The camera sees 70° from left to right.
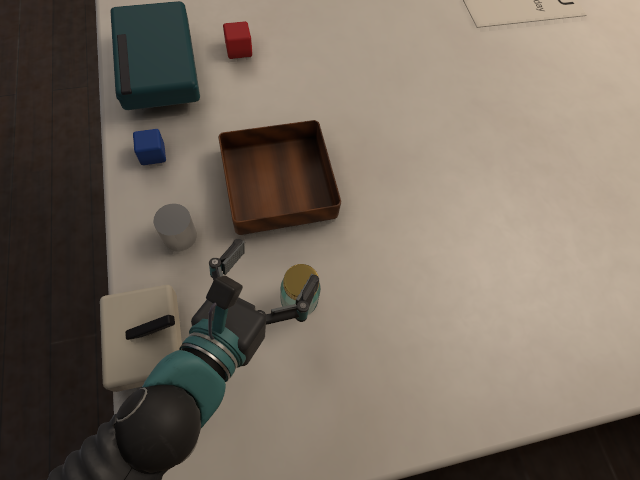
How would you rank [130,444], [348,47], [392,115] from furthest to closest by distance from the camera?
[348,47]
[392,115]
[130,444]

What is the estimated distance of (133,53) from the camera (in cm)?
82.4

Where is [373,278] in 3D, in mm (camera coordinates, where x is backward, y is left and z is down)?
(-758, -88, 64)

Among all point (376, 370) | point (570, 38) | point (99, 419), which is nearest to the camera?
point (376, 370)

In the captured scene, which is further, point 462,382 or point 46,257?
point 46,257

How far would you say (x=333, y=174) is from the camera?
2.552ft

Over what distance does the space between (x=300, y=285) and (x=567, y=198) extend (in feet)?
1.795

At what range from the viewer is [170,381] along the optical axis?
1.468 feet

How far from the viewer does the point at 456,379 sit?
2.293 feet

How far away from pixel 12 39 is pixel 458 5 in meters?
1.793

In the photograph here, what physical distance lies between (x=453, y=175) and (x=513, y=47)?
384mm

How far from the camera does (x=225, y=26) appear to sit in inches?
35.57

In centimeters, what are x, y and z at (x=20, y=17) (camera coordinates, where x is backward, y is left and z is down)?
(-192.6, 125.6, -93.3)

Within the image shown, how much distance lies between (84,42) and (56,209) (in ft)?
2.569

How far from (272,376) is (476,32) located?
0.856 meters

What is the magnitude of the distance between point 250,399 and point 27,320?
1091 mm

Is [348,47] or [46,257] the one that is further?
[46,257]

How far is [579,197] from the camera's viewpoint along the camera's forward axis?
85.6 cm

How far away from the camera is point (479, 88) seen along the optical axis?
3.124 ft

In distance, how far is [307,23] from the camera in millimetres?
994

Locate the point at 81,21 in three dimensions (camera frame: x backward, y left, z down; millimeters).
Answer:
(-1942, 1008, -924)

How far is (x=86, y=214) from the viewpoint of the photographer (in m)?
1.572

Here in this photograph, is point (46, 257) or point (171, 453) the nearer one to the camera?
point (171, 453)
